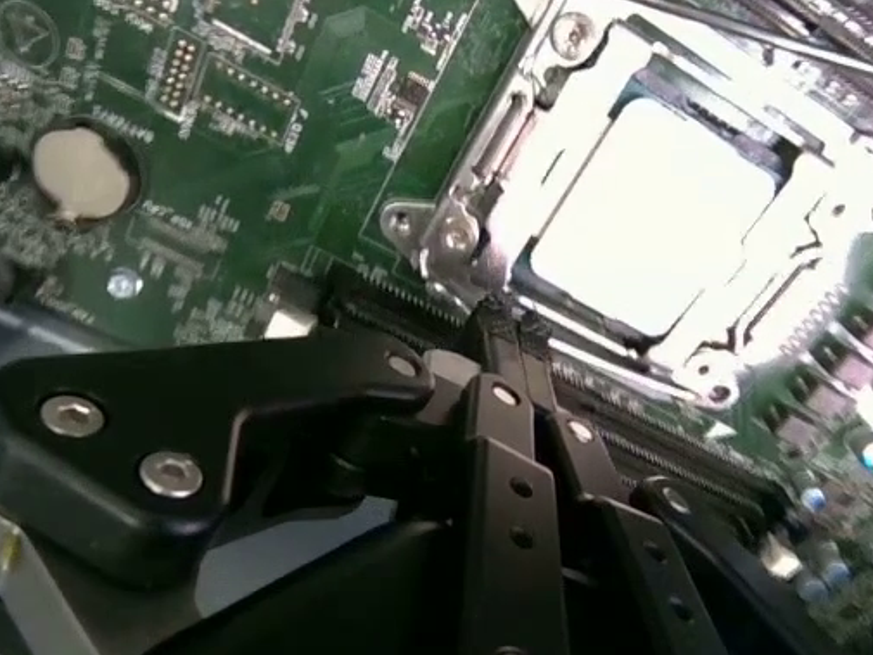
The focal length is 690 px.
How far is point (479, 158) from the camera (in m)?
0.145
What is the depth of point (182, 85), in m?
0.143
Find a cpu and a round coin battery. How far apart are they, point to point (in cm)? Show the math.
Cpu: pixel (652, 213), depth ≈ 14.8 cm
Round coin battery: pixel (78, 175), depth ≈ 14.7 cm
Difference in the image plane ≈ 12.4 cm
Depth difference = 14.8 − 14.7 = 0.1 cm
Straight-line distance = √(difference in the image plane² + depth difference²) = √(12.4² + 0.1²) = 12.4 cm
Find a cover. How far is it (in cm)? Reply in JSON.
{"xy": [744, 320], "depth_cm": 16.4}
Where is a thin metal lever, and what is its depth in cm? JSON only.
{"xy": [761, 40], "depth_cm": 13.6}
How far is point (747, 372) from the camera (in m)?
0.177
